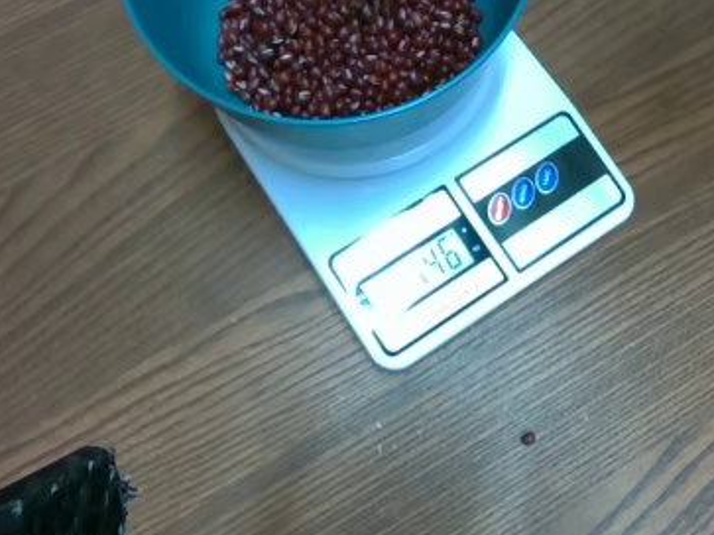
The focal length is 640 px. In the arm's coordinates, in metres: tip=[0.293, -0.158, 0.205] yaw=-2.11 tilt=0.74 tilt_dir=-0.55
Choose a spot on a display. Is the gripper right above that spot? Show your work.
Display: at (425, 268)
Where the gripper would land: (426, 461)
Offset right in the image: about -0.002 m
Offset up in the image: about 0.089 m
Image right, in the arm's axes = (cos(yaw), sin(yaw)) = (cos(-2.11), sin(-2.11)) = (-0.513, -0.858)
Image up, in the arm's axes = (-sin(yaw), cos(yaw)) = (0.858, -0.513)
Move = offset right * image right + offset up * image up = -0.002 * (-0.513, -0.858) + 0.089 * (0.858, -0.513) = (0.077, -0.044) m
New position = tip + move = (0.293, -0.158) + (0.077, -0.044) = (0.370, -0.202) m
Distance to move = sqrt(0.077^2 + (-0.044)^2) = 0.089 m
Lined up (within 0.02 m)? 0.089 >= 0.02, so no
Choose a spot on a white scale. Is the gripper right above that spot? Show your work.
White scale: at (435, 225)
Where the gripper would land: (426, 461)
Offset right in the image: about 0.003 m
Offset up in the image: about 0.109 m
Image right, in the arm's axes = (cos(yaw), sin(yaw)) = (cos(-2.11), sin(-2.11)) = (-0.513, -0.858)
Image up, in the arm's axes = (-sin(yaw), cos(yaw)) = (0.858, -0.513)
Move = offset right * image right + offset up * image up = 0.003 * (-0.513, -0.858) + 0.109 * (0.858, -0.513) = (0.092, -0.058) m
New position = tip + move = (0.293, -0.158) + (0.092, -0.058) = (0.385, -0.216) m
Distance to move = sqrt(0.092^2 + (-0.058)^2) = 0.109 m
Lined up (within 0.02 m)? 0.109 >= 0.02, so no
